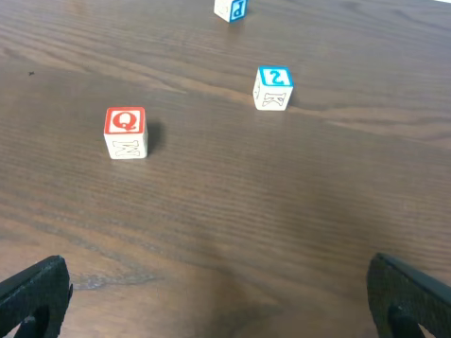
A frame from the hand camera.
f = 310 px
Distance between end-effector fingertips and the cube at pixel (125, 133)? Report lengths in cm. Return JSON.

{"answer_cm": 16.6}

